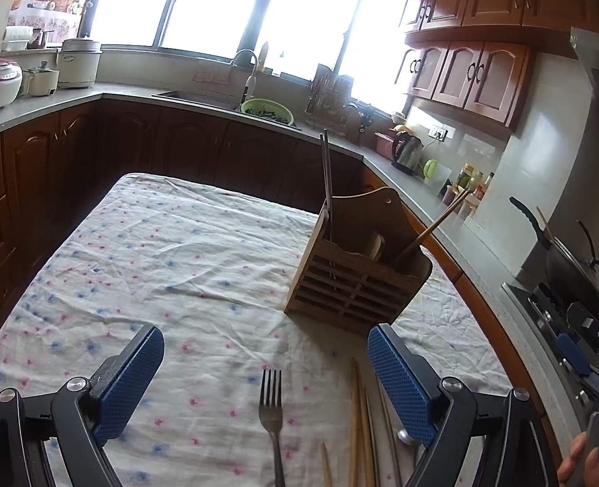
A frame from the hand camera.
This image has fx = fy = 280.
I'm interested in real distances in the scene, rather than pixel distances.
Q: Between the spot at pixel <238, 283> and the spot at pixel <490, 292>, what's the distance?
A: 600 mm
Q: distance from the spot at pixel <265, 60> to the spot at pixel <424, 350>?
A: 1837 mm
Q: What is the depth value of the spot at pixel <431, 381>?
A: 74 mm
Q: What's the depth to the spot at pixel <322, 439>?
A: 226 mm
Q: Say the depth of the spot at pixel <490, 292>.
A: 574 mm
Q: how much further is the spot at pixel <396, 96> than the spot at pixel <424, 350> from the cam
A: 1548 mm
